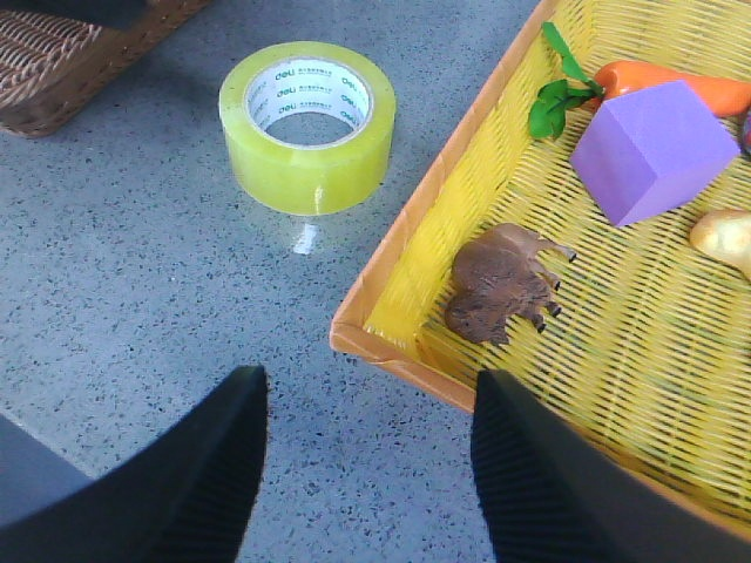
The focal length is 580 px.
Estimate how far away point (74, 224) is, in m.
0.356
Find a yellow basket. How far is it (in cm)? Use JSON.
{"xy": [642, 363], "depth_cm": 32.5}
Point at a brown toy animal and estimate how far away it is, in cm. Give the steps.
Pixel: (496, 270)
Edges: (452, 271), (552, 299)
Size in the image = √((552 - 452)² + (299 - 271)²) = 104 px
Actual size ≈ 5.5 cm
Distance = focal length × actual size / size in the image = 580 × 5.5 / 104 = 30.7 cm
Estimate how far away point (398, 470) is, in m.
0.298
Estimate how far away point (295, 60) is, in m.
0.382
